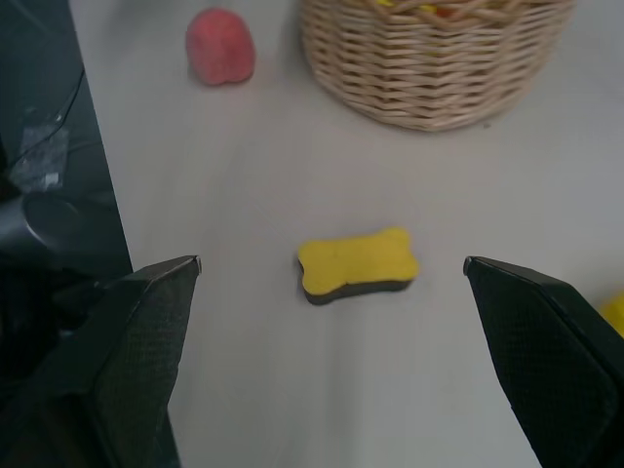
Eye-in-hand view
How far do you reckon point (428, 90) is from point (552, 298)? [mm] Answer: 215 mm
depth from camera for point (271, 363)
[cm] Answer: 22.0 cm
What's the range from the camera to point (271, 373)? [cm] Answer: 21.7 cm
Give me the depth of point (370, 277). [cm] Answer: 22.3 cm
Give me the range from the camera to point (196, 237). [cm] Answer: 26.2 cm
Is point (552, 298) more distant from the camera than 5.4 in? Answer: no
